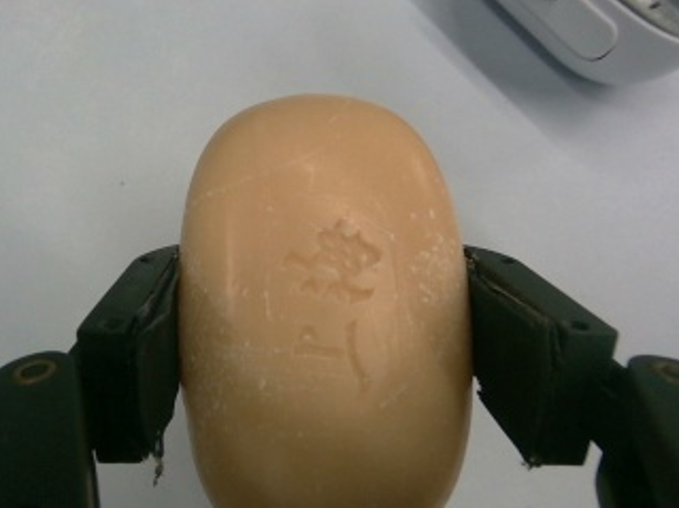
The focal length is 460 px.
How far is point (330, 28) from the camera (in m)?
0.229
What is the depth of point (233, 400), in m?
0.071
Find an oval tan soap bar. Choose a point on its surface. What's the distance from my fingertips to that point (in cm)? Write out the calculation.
Where the fingertips would meet: pixel (318, 279), depth ~ 11.2 cm
Oval tan soap bar: pixel (324, 341), depth ~ 6.9 cm
Ahead = object depth - fingertip depth = 6.9 - 11.2 = -4.3 cm
Right of the fingertips ~ -0.3 cm
Down from the fingertips ~ 0.7 cm
Total distance = sqrt(ahead**2 + right**2 + down**2) = sqrt((-4.3)**2 + (-0.3)**2 + 0.7**2) = 4.4 cm
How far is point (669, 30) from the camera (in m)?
0.175
